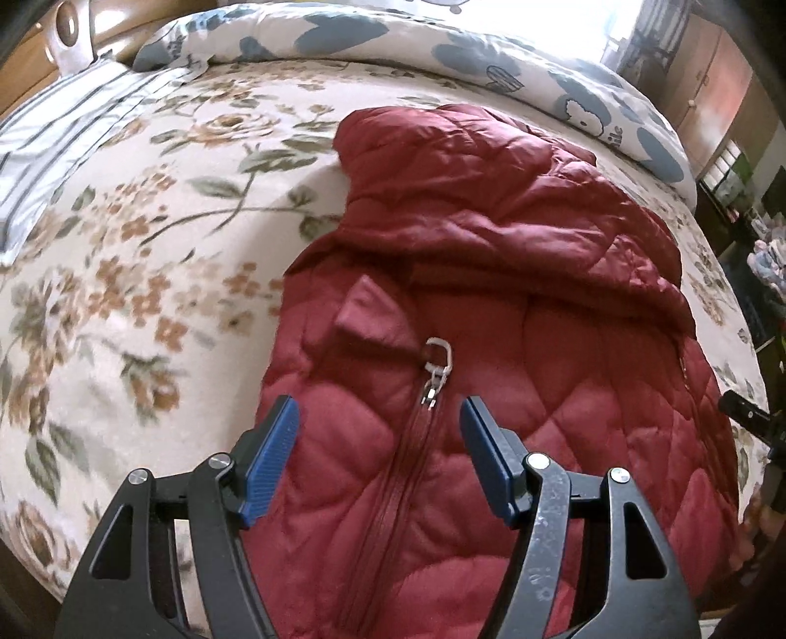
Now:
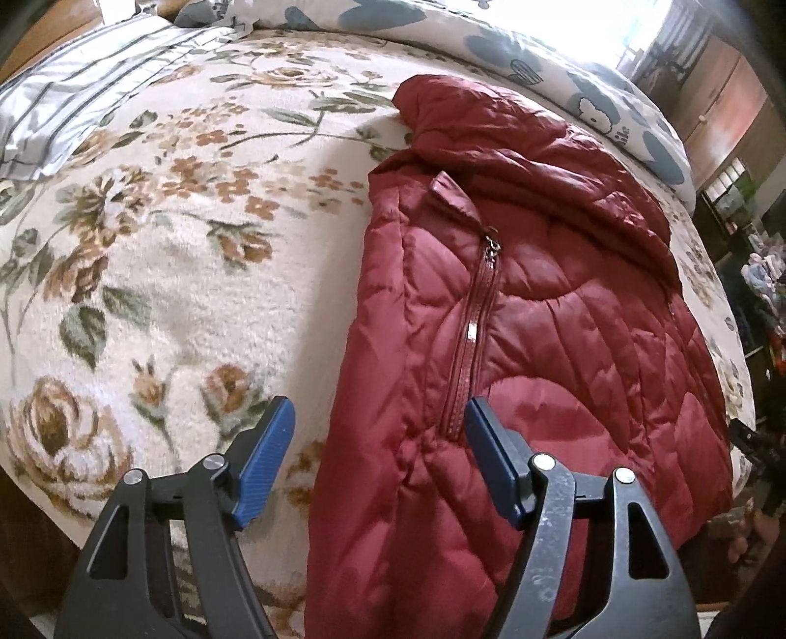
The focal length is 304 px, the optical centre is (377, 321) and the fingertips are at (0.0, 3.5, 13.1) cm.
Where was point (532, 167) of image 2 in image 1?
[500, 239]
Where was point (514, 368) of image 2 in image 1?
[440, 555]
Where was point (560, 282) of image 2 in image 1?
[530, 415]
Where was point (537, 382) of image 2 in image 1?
[473, 564]
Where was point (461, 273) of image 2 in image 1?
[376, 443]
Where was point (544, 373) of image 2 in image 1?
[485, 549]
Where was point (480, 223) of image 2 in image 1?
[416, 349]
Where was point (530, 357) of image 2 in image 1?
[465, 537]
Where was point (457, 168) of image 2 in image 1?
[392, 254]
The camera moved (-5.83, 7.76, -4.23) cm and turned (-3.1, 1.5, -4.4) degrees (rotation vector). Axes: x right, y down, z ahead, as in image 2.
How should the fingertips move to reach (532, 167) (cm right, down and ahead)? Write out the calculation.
In image 1: (500, 239)
Lens distortion: too large to triangulate
Depth by eye ~ 21.0 cm
Right of the camera ~ 13.2 cm
Down from the camera ~ -13.1 cm
Offset = (right, down, depth) - fingertips = (13.2, -13.1, 21.0) - (0.0, 3.5, 13.1) = (13.2, -16.6, 7.9) cm
If I closed now, would that point be between the fingertips? no
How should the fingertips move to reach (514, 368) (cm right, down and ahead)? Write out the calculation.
In image 1: (440, 555)
Lens distortion: too large to triangulate
Depth by eye ~ 15.7 cm
Right of the camera ~ 7.7 cm
Down from the camera ~ 2.6 cm
Offset = (right, down, depth) - fingertips = (7.7, 2.6, 15.7) - (0.0, 3.5, 13.1) = (7.7, -0.9, 2.6) cm
If I closed now, would that point be between the fingertips? no
